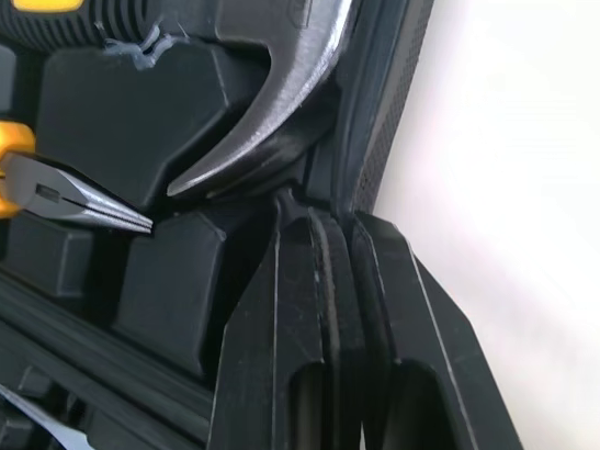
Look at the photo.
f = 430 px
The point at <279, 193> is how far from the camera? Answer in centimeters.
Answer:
11.1cm
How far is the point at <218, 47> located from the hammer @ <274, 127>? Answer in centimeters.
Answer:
2.6cm
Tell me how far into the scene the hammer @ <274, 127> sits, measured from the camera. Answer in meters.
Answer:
0.095m
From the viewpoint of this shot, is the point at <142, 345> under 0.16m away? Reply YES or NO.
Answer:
YES
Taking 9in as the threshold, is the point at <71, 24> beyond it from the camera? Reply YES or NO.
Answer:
NO
